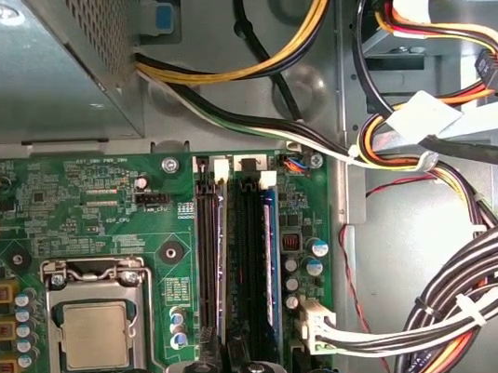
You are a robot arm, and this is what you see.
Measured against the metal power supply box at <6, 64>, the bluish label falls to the right in the image.
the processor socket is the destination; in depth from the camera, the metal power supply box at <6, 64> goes farther
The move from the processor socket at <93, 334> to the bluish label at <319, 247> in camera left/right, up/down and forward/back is 11.0 centimeters right, 4.2 centimeters up and 0.1 centimeters forward.
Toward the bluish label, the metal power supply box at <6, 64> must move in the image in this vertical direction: down.
